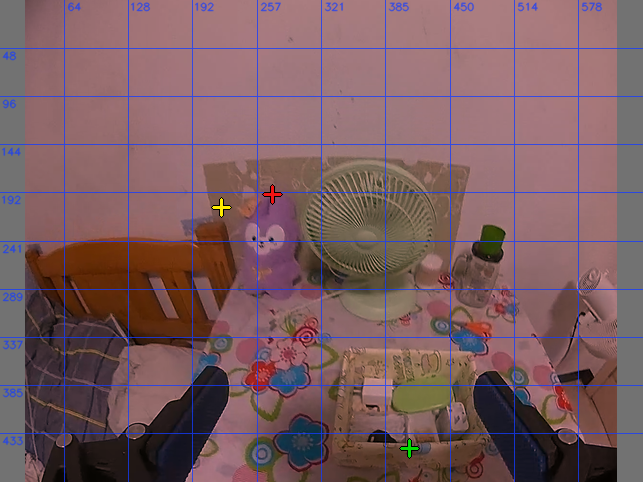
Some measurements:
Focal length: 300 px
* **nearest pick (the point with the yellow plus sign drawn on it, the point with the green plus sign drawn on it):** point with the green plus sign drawn on it
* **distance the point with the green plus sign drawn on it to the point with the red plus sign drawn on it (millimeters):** 553
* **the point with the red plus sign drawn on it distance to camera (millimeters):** 651
